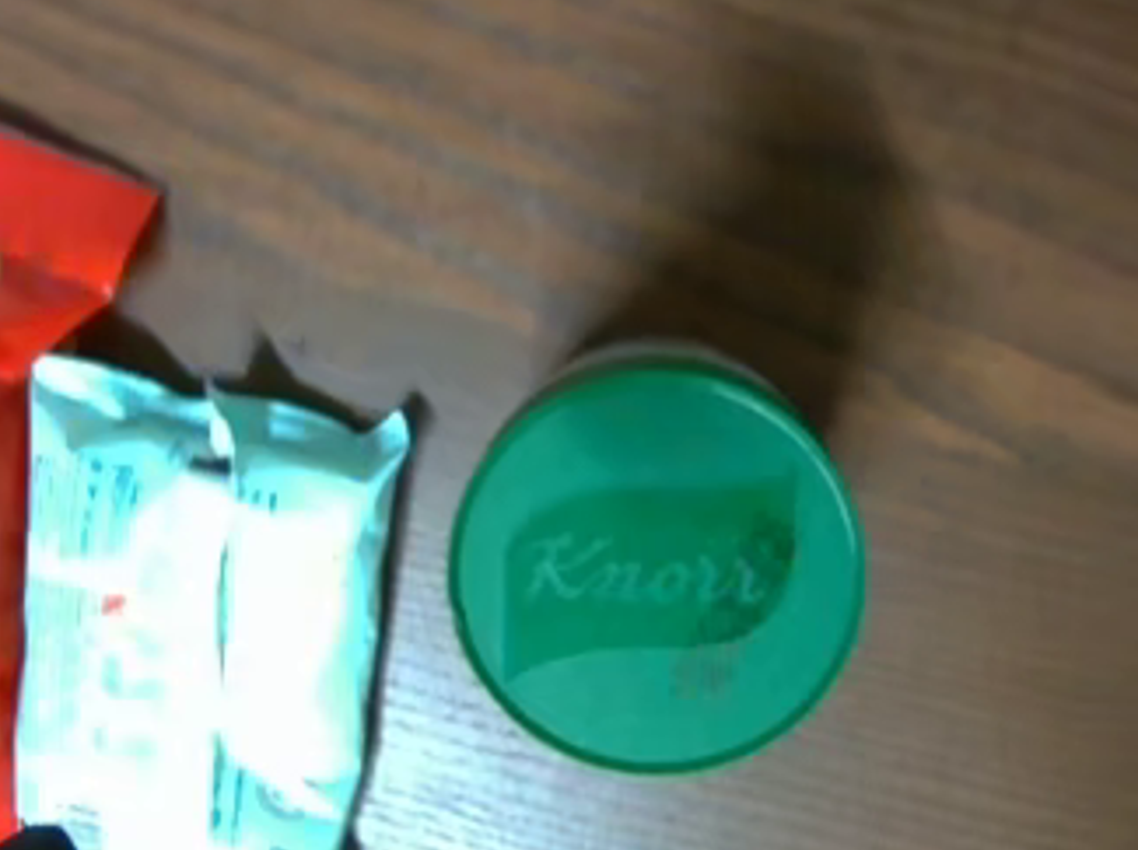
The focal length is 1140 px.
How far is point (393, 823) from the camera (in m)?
0.276
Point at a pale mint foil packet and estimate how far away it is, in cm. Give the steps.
Pixel: (208, 522)
Edges: (31, 628), (371, 670)
Span in the image = √((371 − 31)² + (670 − 628)²) = 343 px
Physical span ≈ 7.2 cm
Distance = focal length × physical span ÷ span in the image = 1140 × 7.2 ÷ 343 = 23.9 cm
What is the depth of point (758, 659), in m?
0.179
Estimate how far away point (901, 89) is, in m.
0.242
